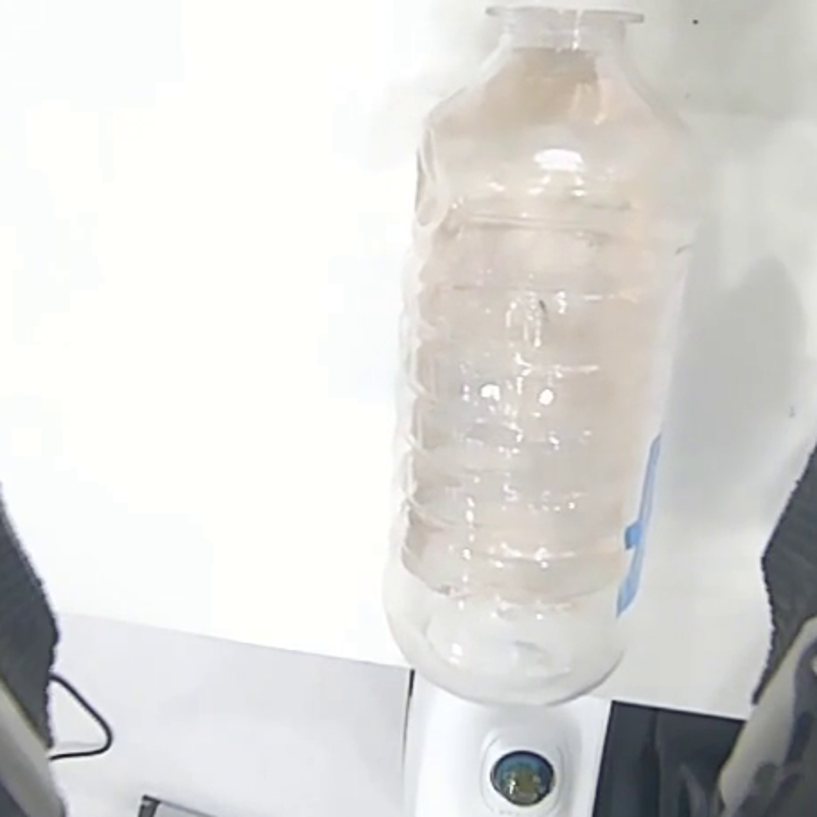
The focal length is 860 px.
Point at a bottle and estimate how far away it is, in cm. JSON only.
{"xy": [553, 182], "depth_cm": 17.1}
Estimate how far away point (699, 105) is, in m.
0.206
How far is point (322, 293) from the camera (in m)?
0.239
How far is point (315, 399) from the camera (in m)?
0.253
